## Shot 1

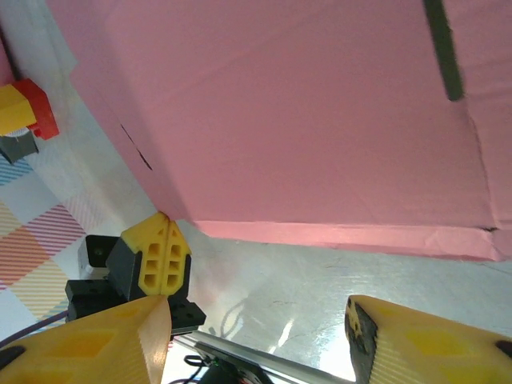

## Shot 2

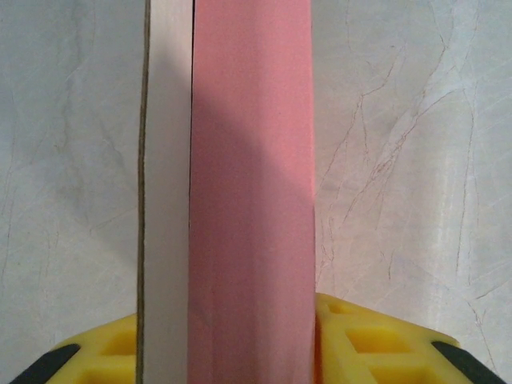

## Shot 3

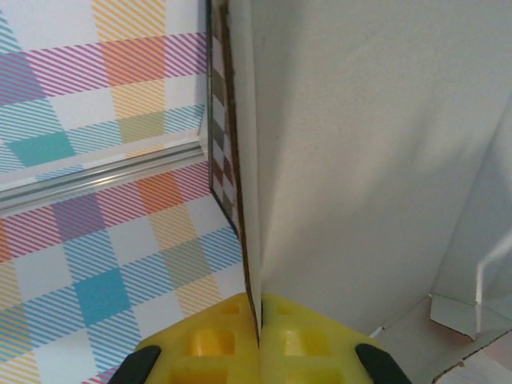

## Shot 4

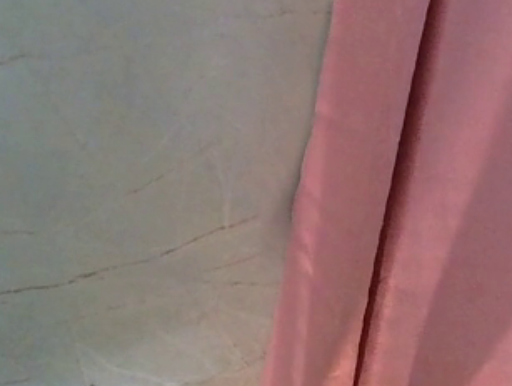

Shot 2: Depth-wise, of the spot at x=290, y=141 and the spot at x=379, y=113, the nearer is the spot at x=290, y=141.
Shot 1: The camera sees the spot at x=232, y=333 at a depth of 419 mm.
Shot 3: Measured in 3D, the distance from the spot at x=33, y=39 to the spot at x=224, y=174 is 297 mm.
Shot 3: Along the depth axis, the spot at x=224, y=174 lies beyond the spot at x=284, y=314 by 425 mm.
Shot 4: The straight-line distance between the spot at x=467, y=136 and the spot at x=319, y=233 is 31 mm.
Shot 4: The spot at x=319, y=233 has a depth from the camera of 108 mm.
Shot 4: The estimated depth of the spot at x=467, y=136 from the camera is 110 mm.
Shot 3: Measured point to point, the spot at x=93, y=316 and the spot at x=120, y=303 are 51 mm apart.
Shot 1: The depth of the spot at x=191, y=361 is 579 mm.
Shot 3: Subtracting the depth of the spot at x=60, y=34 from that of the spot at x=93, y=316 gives 229 mm.
